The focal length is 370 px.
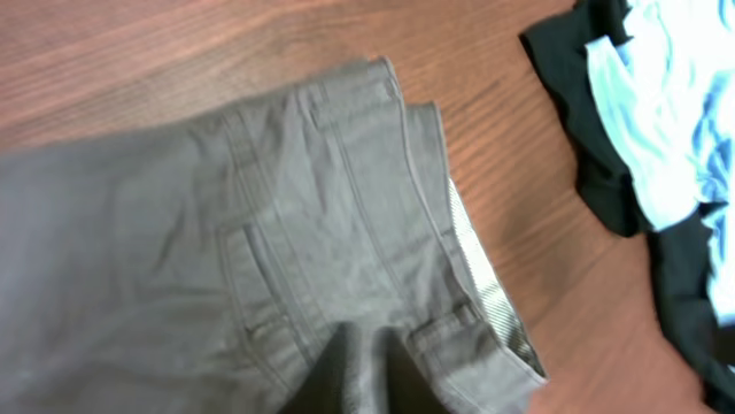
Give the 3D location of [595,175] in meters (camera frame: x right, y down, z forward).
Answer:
(0.203, -0.029, 0.332)

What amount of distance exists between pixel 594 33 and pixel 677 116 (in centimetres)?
13.6

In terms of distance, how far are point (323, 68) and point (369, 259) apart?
0.431 ft

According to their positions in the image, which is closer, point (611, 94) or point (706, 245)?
point (611, 94)

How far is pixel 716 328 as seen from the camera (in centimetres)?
40.5

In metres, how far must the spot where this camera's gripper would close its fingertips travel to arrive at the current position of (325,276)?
0.152

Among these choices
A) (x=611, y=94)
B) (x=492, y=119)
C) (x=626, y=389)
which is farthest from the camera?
(x=626, y=389)

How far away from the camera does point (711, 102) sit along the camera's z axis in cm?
41.2

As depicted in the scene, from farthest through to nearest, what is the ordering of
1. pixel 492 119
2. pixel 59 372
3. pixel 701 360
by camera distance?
pixel 701 360 → pixel 492 119 → pixel 59 372

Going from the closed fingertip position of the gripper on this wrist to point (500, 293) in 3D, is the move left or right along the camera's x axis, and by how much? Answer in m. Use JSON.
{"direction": "right", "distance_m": 0.102}

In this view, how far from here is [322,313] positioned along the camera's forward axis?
0.243 meters

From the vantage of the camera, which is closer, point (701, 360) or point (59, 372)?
point (59, 372)

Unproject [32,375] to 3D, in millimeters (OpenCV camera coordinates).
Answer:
(-169, 84, 186)

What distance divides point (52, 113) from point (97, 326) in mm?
113

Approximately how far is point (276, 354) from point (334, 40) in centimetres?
20.7

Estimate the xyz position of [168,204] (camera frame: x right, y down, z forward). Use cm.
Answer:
(-11.4, -0.2, 21.0)

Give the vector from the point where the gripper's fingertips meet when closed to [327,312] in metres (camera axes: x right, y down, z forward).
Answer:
(-0.026, 0.034, 0.149)

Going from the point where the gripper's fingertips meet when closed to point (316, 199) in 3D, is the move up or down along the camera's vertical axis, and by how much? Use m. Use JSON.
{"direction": "up", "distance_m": 0.039}

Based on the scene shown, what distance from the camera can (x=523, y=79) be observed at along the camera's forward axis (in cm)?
31.7

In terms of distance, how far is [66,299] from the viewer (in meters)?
0.191

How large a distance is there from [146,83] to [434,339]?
9.59 inches

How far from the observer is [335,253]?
0.247 m

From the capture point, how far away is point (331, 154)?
246mm

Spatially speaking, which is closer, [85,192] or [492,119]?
[85,192]

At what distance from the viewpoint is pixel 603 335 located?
0.354m

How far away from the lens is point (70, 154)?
7.59 inches

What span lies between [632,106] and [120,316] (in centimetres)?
42.4
